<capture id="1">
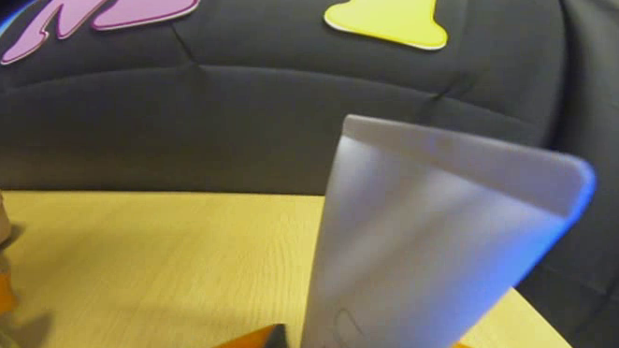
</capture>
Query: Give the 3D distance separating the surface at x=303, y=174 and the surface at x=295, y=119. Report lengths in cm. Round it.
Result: Roughly 9 cm in a straight line.
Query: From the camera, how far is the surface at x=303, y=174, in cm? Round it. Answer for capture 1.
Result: 42 cm.
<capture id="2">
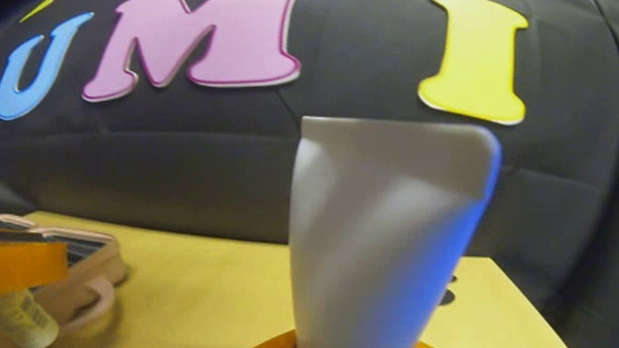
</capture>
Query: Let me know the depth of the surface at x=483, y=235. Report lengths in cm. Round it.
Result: 41 cm or so.
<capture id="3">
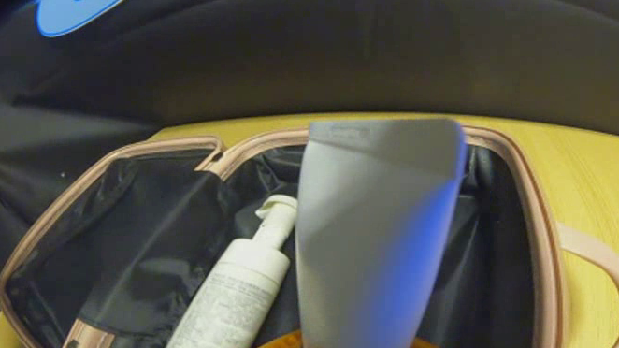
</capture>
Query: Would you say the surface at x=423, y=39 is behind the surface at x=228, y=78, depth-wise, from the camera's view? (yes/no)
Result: no
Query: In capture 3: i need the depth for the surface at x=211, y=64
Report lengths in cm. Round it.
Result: Looks like 43 cm.
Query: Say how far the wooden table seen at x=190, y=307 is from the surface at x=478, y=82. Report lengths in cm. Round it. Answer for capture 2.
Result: 51 cm or so.
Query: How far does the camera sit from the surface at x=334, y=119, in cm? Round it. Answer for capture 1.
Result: 38 cm from the camera.
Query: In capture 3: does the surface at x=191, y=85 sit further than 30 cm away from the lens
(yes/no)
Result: yes
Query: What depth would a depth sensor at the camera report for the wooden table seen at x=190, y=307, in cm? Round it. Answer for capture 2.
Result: 26 cm or so.
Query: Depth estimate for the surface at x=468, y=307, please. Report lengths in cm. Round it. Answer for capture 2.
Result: It's roughly 27 cm from the lens.
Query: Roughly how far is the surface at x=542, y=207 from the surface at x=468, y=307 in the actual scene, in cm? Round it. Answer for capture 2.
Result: approx 29 cm
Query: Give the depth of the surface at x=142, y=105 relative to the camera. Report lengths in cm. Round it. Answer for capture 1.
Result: Roughly 33 cm from the viewpoint.
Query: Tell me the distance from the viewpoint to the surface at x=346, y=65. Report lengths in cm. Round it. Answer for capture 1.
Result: That's 35 cm.
